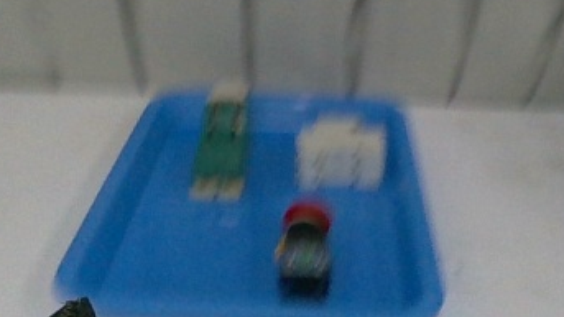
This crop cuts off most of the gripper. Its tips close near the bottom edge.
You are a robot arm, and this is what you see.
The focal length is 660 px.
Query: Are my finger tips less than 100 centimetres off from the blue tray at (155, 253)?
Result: yes
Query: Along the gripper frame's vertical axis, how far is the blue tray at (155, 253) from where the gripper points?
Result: down by 24.2 centimetres
